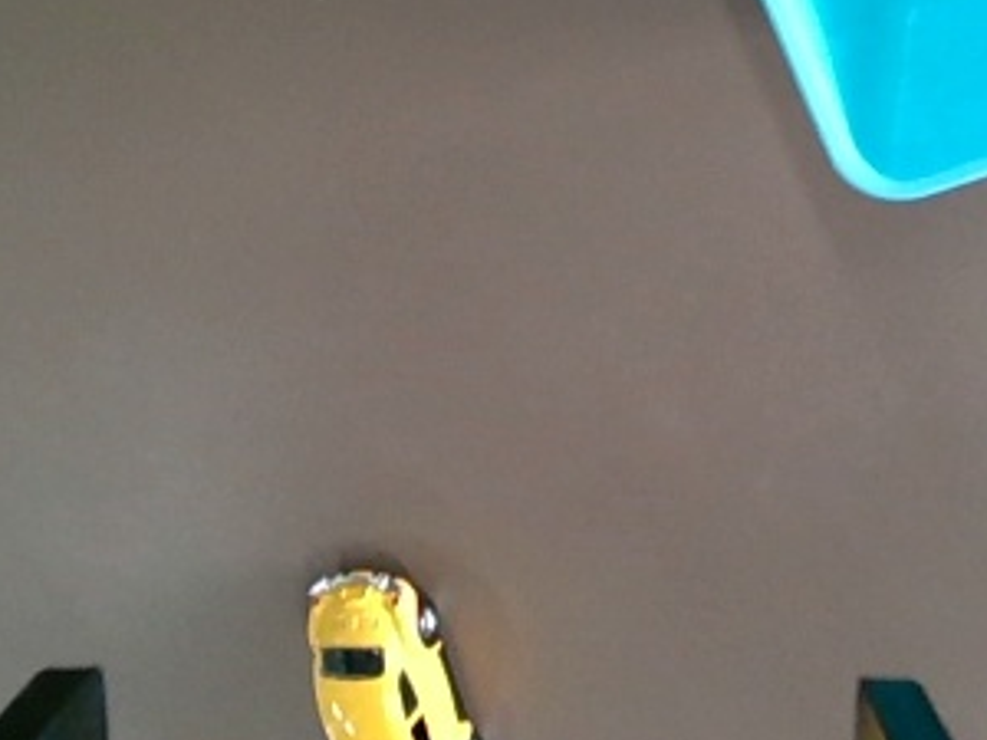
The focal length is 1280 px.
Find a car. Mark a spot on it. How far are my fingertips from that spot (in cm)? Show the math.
Where the fingertips would meet: pixel (493, 705), depth ≈ 16.4 cm
Car: pixel (396, 721), depth ≈ 46.4 cm
Ahead = object depth - fingertip depth = 46.4 - 16.4 = 30.0 cm
Right of the fingertips ≈ -5.5 cm
Down from the fingertips ≈ 11.6 cm
Total distance = √(ahead² + right² + down²) = √(30.0² + (-5.5)² + 11.6²) = 32.6 cm
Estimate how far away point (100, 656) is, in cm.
53.9
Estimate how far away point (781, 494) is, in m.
0.420
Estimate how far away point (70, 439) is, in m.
0.485
